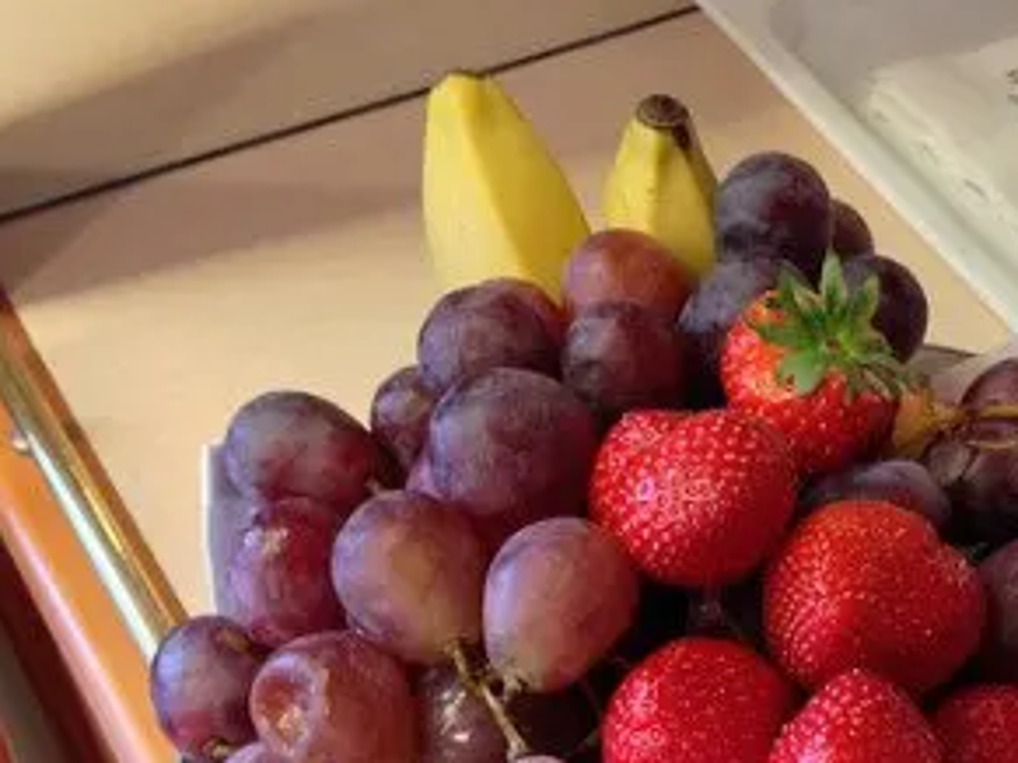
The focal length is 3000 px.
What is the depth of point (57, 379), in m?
0.83
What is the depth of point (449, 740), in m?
0.60
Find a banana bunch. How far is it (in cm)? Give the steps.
Pixel: (536, 194)
Edges: (425, 183), (711, 194)
Apparent size = √((711 − 425)² + (194 − 183)²) = 286 px
Physical size ≈ 7.1 cm
Distance from the camera = focal length × physical size ÷ apparent size = 3000 × 7.1 ÷ 286 = 74.5 cm
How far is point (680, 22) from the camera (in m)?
0.96
